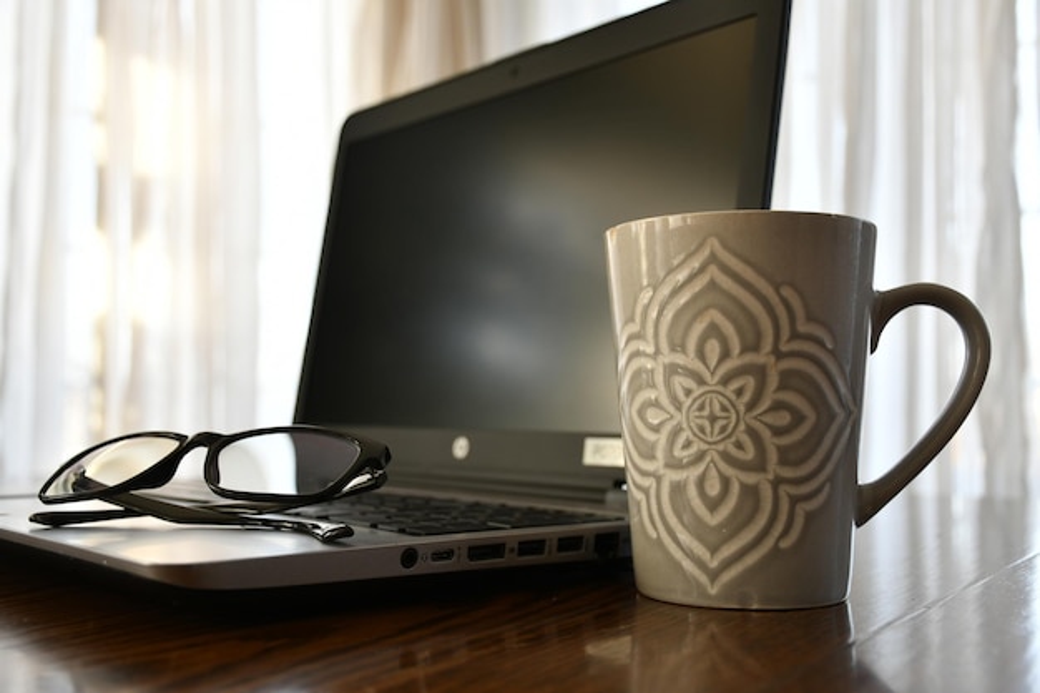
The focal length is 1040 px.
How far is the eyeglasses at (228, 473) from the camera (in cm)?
51.9
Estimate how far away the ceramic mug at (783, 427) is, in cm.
41.9
